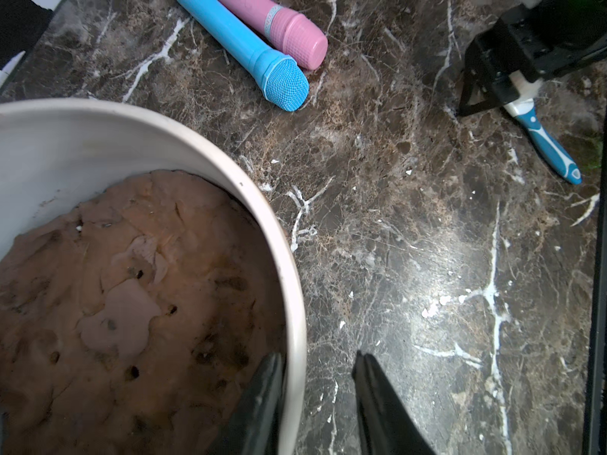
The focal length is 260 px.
Does the TCP fall short of the pink handle near [286, 27] after 10 centimeters along its heading?
A. No B. Yes
B.
Is the blue handle near [546, 144] less than 70 centimeters from where the fingers end?
A. No B. Yes
B.
Shift the hand to face the pink handle near [286, 27]: how much over and up or down?
A. right 3.7 centimeters; down 14.0 centimeters B. left 3.7 centimeters; up 14.0 centimeters C. right 3.7 centimeters; up 14.0 centimeters D. left 3.7 centimeters; down 14.0 centimeters
B.
